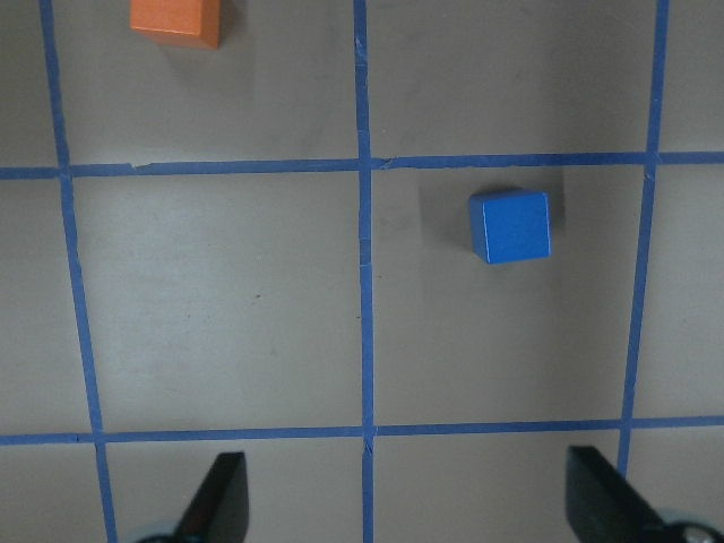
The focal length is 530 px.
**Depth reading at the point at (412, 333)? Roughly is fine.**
46 centimeters.

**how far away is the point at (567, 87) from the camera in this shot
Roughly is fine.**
42 centimeters.

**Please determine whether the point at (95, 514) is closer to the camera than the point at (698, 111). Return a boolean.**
False

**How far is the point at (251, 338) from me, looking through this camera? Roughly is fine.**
46 centimeters.

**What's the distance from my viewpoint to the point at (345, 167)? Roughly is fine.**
43 centimeters.

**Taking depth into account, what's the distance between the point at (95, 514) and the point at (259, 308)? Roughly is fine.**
26 centimeters.

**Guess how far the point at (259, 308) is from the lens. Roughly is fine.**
46 centimeters.

